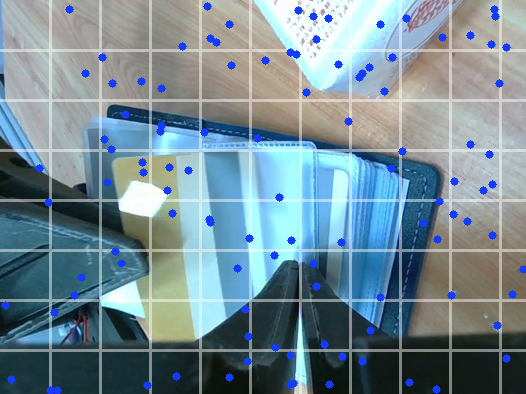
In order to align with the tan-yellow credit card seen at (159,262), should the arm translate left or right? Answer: Pretty sure it's left.
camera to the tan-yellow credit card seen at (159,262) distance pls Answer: Estimated at 15.5 cm.
